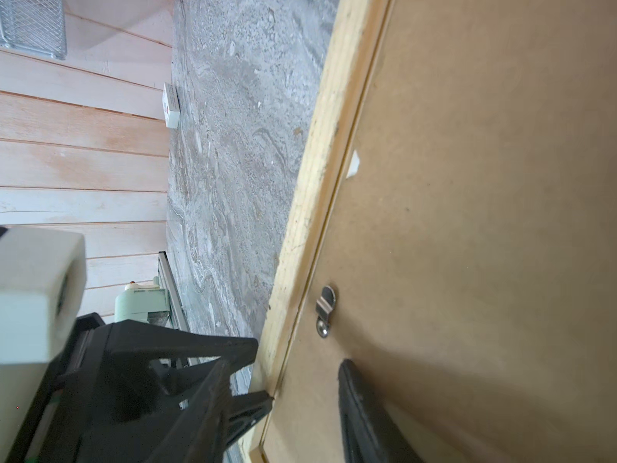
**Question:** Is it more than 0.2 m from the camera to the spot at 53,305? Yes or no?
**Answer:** No

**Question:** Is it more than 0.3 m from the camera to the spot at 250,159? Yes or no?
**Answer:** No

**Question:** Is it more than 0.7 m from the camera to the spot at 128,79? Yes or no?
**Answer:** No

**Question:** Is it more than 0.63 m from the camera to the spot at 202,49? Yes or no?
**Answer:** No

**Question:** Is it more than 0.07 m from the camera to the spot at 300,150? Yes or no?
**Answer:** Yes

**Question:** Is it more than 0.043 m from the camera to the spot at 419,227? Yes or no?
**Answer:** Yes

